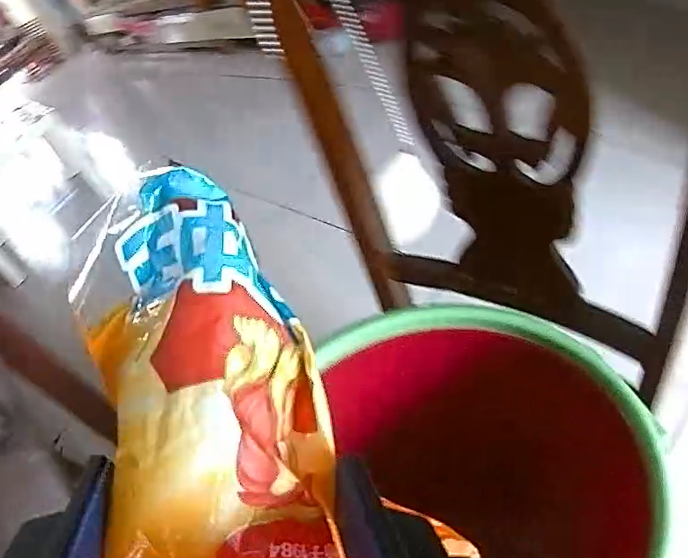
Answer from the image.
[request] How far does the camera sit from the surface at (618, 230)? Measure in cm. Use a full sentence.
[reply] The camera is separated from the surface at (618, 230) by 113.4 cm.
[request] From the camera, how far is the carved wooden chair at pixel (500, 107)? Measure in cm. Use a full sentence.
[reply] Measured from the camera, the carved wooden chair at pixel (500, 107) is 40.8 cm away.
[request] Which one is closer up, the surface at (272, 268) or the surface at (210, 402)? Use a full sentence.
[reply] Between the surface at (210, 402) and the surface at (272, 268), the nearer to the camera turns out to be the surface at (210, 402).
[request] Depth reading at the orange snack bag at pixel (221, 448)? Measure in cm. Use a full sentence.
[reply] Looking through the camera, the orange snack bag at pixel (221, 448) is about 10.0 cm away.
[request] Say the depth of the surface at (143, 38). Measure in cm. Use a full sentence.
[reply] The distance between the lens and the surface at (143, 38) is 295.7 cm.
